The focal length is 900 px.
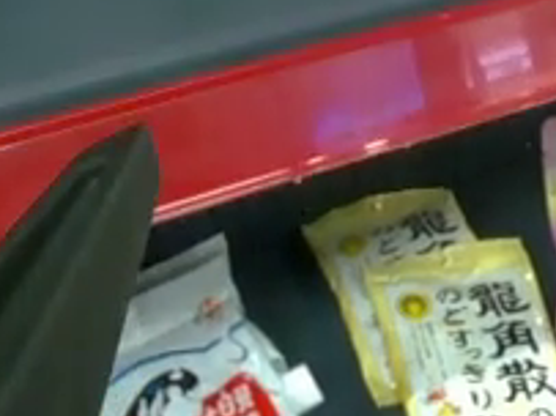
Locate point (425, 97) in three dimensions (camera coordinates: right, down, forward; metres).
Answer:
(0.050, -0.037, 0.297)

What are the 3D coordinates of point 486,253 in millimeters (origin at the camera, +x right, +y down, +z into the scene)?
(170, 37, 715)

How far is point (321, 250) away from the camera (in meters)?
0.752

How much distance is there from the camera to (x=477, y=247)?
2.359 ft

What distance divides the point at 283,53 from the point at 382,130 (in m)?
0.041

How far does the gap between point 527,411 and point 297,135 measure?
405 millimetres

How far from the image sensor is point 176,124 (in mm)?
283

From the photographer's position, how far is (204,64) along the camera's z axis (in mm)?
282

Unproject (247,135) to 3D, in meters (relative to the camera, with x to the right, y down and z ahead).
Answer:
(-0.008, -0.023, 0.288)

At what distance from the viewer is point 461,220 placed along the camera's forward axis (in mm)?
751

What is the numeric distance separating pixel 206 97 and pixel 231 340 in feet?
1.299

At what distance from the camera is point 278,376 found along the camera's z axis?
2.130 feet

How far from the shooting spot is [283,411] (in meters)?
0.628

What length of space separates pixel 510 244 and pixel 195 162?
483mm

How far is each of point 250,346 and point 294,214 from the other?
6.23 inches

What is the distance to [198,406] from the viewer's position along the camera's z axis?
62.9 centimetres

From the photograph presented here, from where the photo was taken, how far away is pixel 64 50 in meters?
0.293

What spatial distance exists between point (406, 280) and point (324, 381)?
100mm
